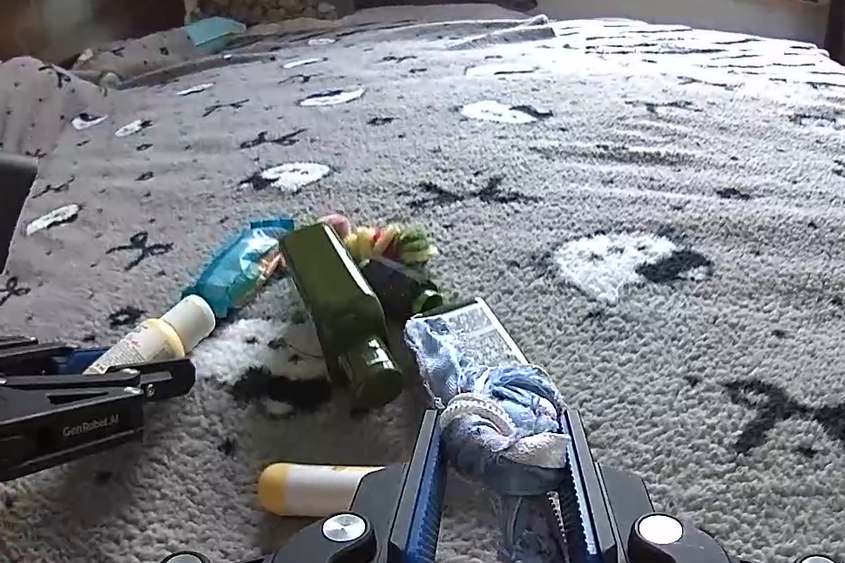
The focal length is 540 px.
> Does the round lid @ (x=193, y=320) lie within pixel columns width / 2 to width?
no
> Which word wrongly describes where the green tube @ (x=344, y=308) is relative to the knotted blue-white rag @ (x=498, y=418), left or right?
right
> Someone meant to say 'the right one' of the round lid @ (x=193, y=320) and the knotted blue-white rag @ (x=498, y=418), as the camera sees them, but said 'the left one' by mistake. Which did they intend, the round lid @ (x=193, y=320) or the knotted blue-white rag @ (x=498, y=418)?
the knotted blue-white rag
> Which of the green tube @ (x=344, y=308) or the knotted blue-white rag @ (x=498, y=418) leaves more empty space between itself and the bottom of the image?
the green tube
